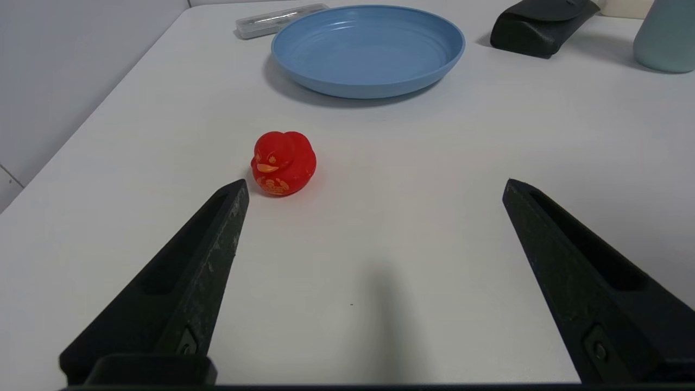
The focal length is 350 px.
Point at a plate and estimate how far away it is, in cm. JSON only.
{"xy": [369, 49], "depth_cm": 39.6}
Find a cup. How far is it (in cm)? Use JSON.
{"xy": [665, 35], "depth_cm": 32.5}
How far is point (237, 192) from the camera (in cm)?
11.2
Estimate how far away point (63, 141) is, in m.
0.321
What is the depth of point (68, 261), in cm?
21.7
